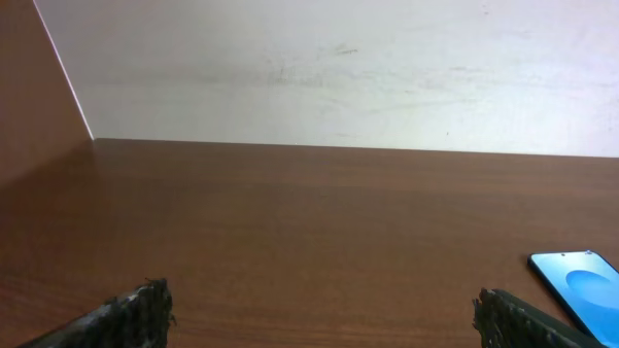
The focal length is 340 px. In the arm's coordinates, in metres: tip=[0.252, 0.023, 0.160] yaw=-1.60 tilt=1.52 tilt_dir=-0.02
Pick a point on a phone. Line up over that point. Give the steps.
Phone: at (610, 309)
Spot straight below the gripper: below the picture
Offset right in the picture ≈ 0.244 m
Offset up in the picture ≈ 0.138 m
Picture right, in the arm's axes = (cos(yaw), sin(yaw)) = (cos(-1.60), sin(-1.60)) = (-0.029, -1.000)
Picture up, in the arm's axes = (-sin(yaw), cos(yaw)) = (1.000, -0.029)
Move = offset right × picture right + offset up × picture up = 0.244 × (-0.029, -1.000) + 0.138 × (1.000, -0.029) = (0.131, -0.248) m
Goal = tip + move = (0.252, 0.023) + (0.131, -0.248) = (0.383, -0.225) m
Distance to move = √(0.131² + (-0.248)²) = 0.280 m
Lined up to begin with (within 0.02 m)? 0.280 ≥ 0.02, so no
